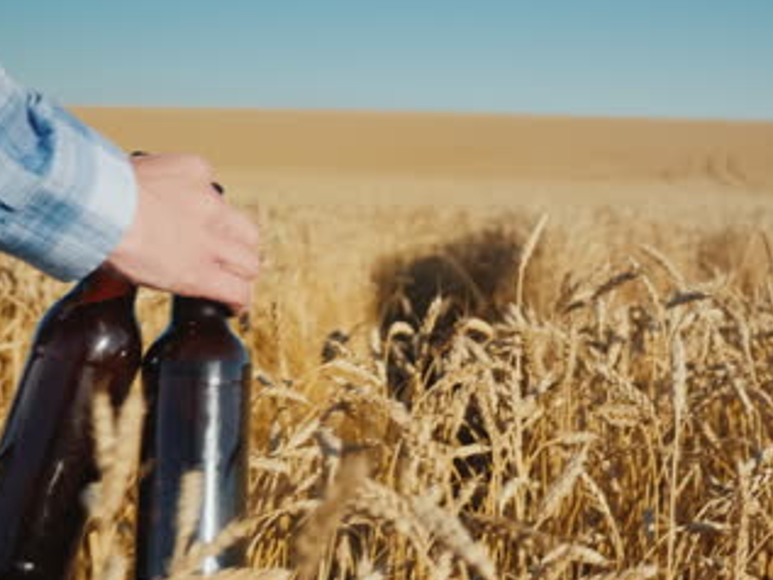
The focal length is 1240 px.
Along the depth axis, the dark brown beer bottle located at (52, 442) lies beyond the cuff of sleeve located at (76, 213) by 5 in.
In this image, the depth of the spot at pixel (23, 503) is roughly 33 in.
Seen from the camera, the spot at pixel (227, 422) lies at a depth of 32 in.
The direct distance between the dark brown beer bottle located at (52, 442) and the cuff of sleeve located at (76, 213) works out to 8 in.
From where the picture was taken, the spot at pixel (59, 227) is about 28 in away.
